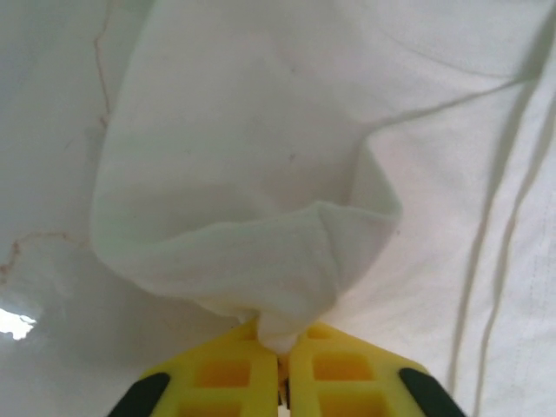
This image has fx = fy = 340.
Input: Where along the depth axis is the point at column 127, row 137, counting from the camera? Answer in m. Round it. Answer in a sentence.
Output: The estimated depth of the point at column 127, row 137 from the camera is 0.08 m.
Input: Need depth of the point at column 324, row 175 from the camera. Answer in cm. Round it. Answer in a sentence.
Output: The camera is separated from the point at column 324, row 175 by 11 cm.
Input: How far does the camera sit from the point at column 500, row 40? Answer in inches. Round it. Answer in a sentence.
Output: The point at column 500, row 40 sits 4 in from the camera.
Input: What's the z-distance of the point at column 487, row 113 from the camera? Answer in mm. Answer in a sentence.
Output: The point at column 487, row 113 appears at a camera distance of 113 mm.
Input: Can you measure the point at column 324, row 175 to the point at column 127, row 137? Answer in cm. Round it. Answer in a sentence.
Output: Measured point to point, the point at column 324, row 175 and the point at column 127, row 137 are 6 cm apart.
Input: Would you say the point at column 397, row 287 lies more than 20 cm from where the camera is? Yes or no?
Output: no
